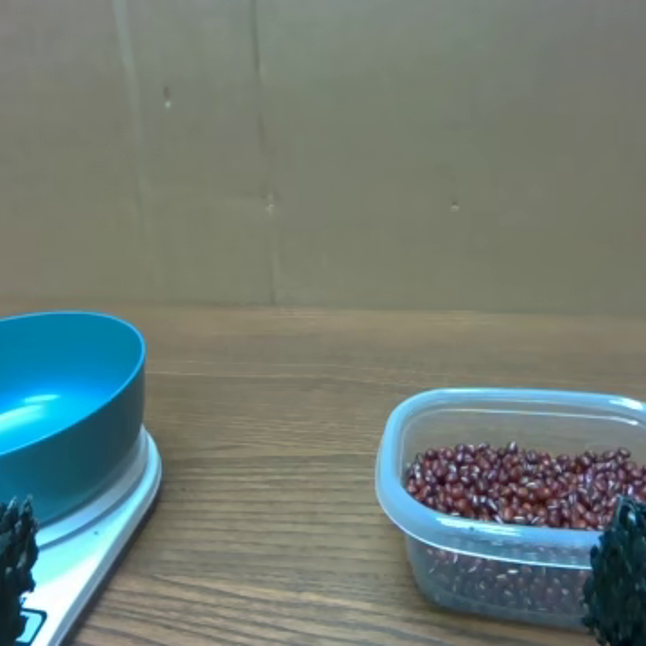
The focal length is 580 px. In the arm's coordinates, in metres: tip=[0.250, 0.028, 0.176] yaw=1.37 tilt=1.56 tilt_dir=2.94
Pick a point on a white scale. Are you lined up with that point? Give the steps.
White scale: pixel (85, 539)
Spot straight below the gripper: below the picture
Offset right in the picture ≈ -0.137 m
Offset up in the picture ≈ 0.162 m
Picture right, in the arm's axes = (cos(yaw), sin(yaw)) = (cos(1.37), sin(1.37)) = (0.199, 0.980)
Picture up, in the arm's axes = (-sin(yaw), cos(yaw)) = (-0.980, 0.199)
Move = offset right × picture right + offset up × picture up = -0.137 × (0.199, 0.980) + 0.162 × (-0.980, 0.199) = (-0.186, -0.102) m
New position = tip + move = (0.250, 0.028) + (-0.186, -0.102) = (0.064, -0.074) m
Distance to move = √((-0.186)² + (-0.102)²) = 0.212 m
Lined up (within 0.02 m)? 0.212 ≥ 0.02, so no
